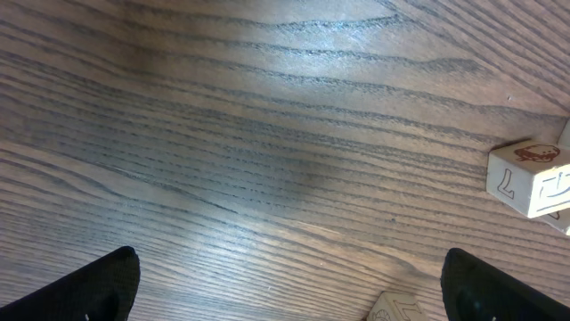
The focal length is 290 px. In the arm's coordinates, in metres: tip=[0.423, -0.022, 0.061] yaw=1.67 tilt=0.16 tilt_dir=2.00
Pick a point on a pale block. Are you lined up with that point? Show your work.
Pale block: at (529, 164)
Spot straight below the gripper: (265, 175)
Offset right in the image ≈ 0.139 m
Offset up in the image ≈ 0.009 m
Image right, in the arm's axes = (cos(yaw), sin(yaw)) = (cos(1.67), sin(1.67)) = (-0.099, 0.995)
Image up, in the arm's axes = (-sin(yaw), cos(yaw)) = (-0.995, -0.099)
Move = offset right × image right + offset up × image up = 0.139 × (-0.099, 0.995) + 0.009 × (-0.995, -0.099) = (-0.023, 0.137) m
Target = tip + move = (0.423, -0.022) + (-0.023, 0.137) = (0.400, 0.115) m
Distance to move = √((-0.023)² + 0.137²) = 0.139 m
Lined up (within 0.02 m)? 0.139 ≥ 0.02, so no
